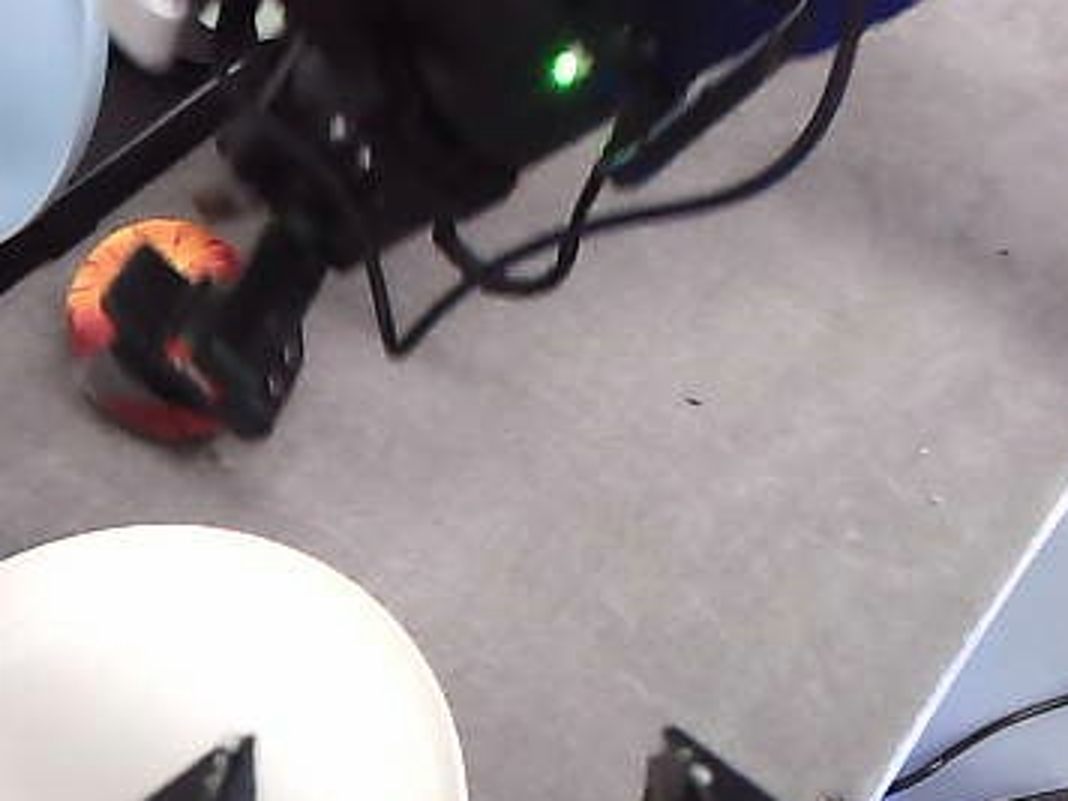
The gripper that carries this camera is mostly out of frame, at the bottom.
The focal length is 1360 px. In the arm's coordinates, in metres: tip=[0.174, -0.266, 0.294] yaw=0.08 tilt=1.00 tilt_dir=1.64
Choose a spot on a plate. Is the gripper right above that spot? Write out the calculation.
Plate: pixel (67, 679)
Spot straight below the gripper: below the picture
Gap right in the picture ~ -0.125 m
Gap up in the picture ~ 0.163 m
Picture right, in the arm's axes = (cos(yaw), sin(yaw)) = (cos(0.08), sin(0.08)) = (0.997, 0.080)
Picture up, in the arm's axes = (-sin(yaw), cos(yaw)) = (-0.080, 0.997)
Move = gap right * picture right + gap up * picture up = -0.125 * (0.997, 0.080) + 0.163 * (-0.080, 0.997) = (-0.138, 0.153) m
Target = tip + move = (0.174, -0.266) + (-0.138, 0.153) = (0.036, -0.113) m
Distance to move = sqrt((-0.138)**2 + 0.153**2) = 0.206 m
Lined up (within 0.02 m)? 0.206 >= 0.02, so no
